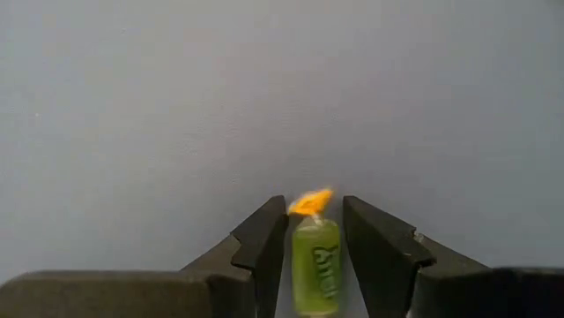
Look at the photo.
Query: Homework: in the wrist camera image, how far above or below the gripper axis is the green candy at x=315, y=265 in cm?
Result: Looks like 1.1 centimetres down.
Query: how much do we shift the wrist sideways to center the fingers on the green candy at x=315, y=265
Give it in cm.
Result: Close to 0.1 centimetres right.
